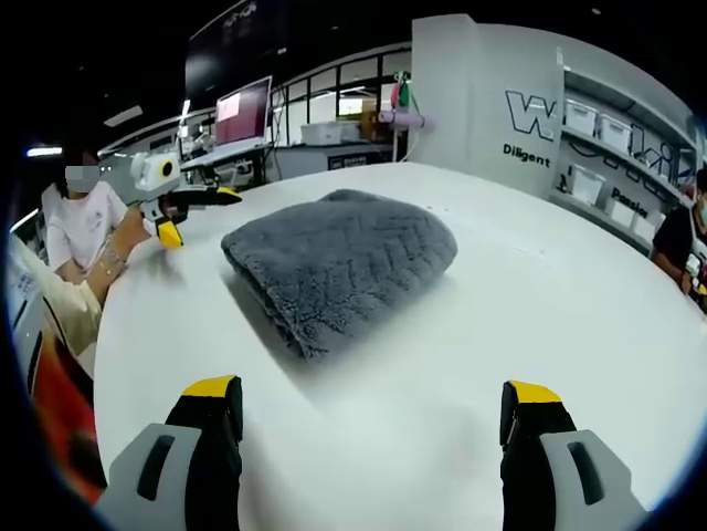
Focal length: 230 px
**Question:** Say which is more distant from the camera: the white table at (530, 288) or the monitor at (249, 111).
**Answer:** The monitor.

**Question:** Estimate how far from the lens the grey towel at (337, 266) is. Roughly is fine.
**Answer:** Approx. 16 centimeters.

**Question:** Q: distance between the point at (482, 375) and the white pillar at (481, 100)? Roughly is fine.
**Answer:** Approx. 276 centimeters.

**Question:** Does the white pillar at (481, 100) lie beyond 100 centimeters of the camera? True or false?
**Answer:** True.

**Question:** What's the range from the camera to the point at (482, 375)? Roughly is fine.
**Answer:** Approx. 15 centimeters.

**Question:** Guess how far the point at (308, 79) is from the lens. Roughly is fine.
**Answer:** Approx. 377 centimeters.

